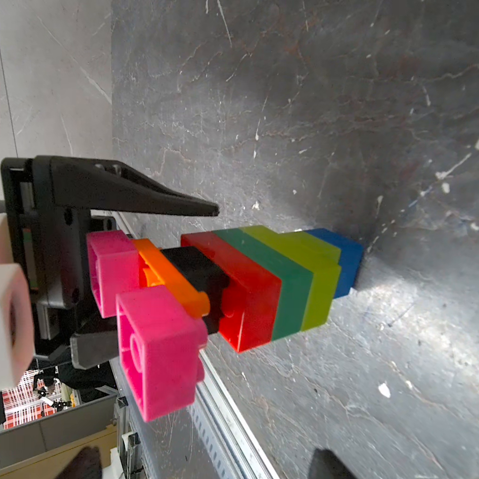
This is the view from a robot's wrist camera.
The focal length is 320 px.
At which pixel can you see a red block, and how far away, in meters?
(263, 287), 0.15 m
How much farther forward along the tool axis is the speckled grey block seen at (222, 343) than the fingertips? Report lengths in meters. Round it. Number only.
no speckled grey block in view
